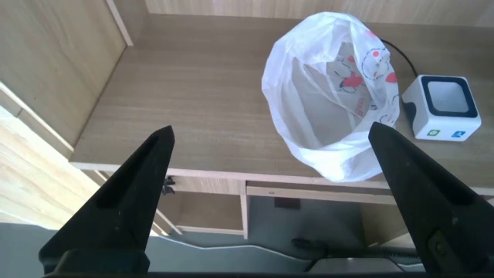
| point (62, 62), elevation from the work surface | 0.11 metres |
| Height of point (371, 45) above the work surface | 0.08 metres |
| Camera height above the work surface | 0.40 metres |
